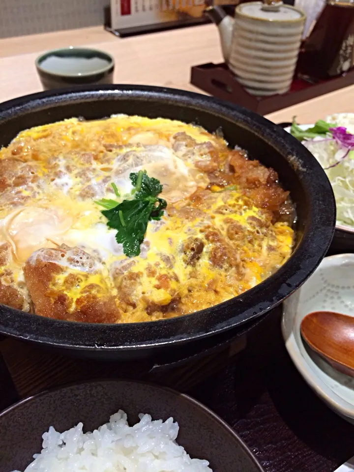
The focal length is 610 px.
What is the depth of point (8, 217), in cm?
43.6
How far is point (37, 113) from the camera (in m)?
0.499
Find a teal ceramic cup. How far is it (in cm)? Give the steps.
Pixel: (74, 67)
Edges: (37, 68), (114, 65)
Apparent size = sqrt((114 - 37)^2 + (68 - 65)^2) = 77 px
True size ≈ 7.4 cm
Distance from the camera = focal length * true size / apparent size = 610 * 7.4 / 77 = 58.6 cm
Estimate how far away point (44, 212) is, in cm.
44.0
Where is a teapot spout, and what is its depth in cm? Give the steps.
Pixel: (222, 28)
Edges: (215, 6), (227, 63)
Apparent size = sqrt((227 - 215)^2 + (63 - 6)^2) = 58 px
True size ≈ 6.0 cm
Distance from the camera = focal length * true size / apparent size = 610 * 6.0 / 58 = 63.1 cm
